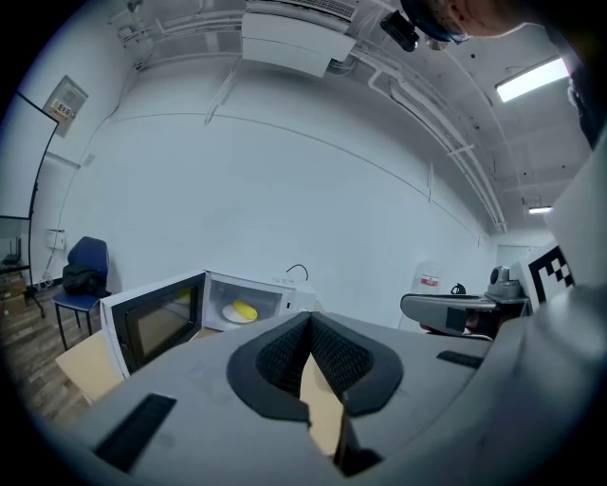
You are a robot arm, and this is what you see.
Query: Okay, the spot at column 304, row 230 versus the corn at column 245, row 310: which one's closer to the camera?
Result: corn at column 245, row 310
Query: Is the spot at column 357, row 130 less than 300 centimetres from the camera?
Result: Yes
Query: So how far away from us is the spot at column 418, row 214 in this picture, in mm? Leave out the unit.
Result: 1415
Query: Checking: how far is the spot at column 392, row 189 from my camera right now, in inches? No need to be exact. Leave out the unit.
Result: 51
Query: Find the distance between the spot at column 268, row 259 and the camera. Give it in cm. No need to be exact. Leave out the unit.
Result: 101
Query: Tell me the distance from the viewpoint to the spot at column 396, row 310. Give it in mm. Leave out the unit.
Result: 1349
